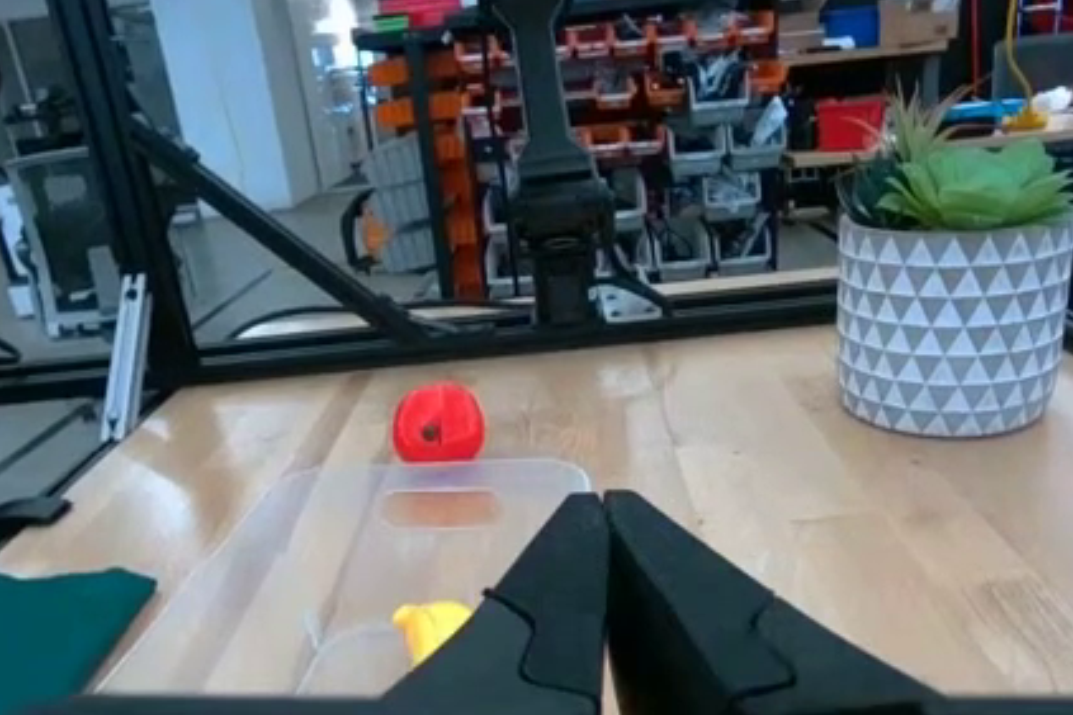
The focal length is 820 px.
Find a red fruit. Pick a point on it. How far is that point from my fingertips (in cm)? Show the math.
Where the fingertips would meet: pixel (598, 524), depth ~ 10.9 cm
Red fruit: pixel (435, 422), depth ~ 51.3 cm
Ahead = object depth - fingertip depth = 51.3 - 10.9 = 40.4 cm
Right of the fingertips ~ -6.3 cm
Down from the fingertips ~ 0.5 cm
Distance = sqrt(ahead**2 + right**2 + down**2) = sqrt(40.4**2 + (-6.3)**2 + 0.5**2) = 40.9 cm
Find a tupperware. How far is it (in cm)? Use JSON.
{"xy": [369, 546], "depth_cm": 45.9}
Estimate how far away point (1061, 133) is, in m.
2.106
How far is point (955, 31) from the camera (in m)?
3.622
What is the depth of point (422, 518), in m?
0.483
